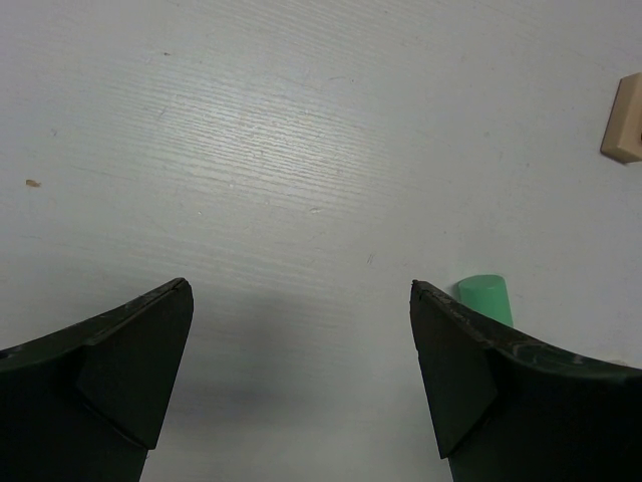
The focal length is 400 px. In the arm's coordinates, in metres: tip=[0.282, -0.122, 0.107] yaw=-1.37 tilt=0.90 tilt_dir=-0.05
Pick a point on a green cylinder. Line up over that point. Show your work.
Green cylinder: at (483, 293)
Spot straight below the gripper: (260, 267)
Gap right in the image ≈ 0.140 m
Gap up in the image ≈ -0.017 m
Image right, in the arm's axes = (cos(yaw), sin(yaw)) = (cos(-1.37), sin(-1.37)) = (0.199, -0.980)
Image up, in the arm's axes = (-sin(yaw), cos(yaw)) = (0.980, 0.199)
Move = gap right × image right + gap up × image up = 0.140 × (0.199, -0.980) + (-0.017) × (0.980, 0.199) = (0.011, -0.141) m
Goal = tip + move = (0.282, -0.122) + (0.011, -0.141) = (0.293, -0.263) m
Length of the move = √(0.011² + (-0.141)²) = 0.141 m
Lined up before the move (within 0.02 m)? 0.141 ≥ 0.02, so no
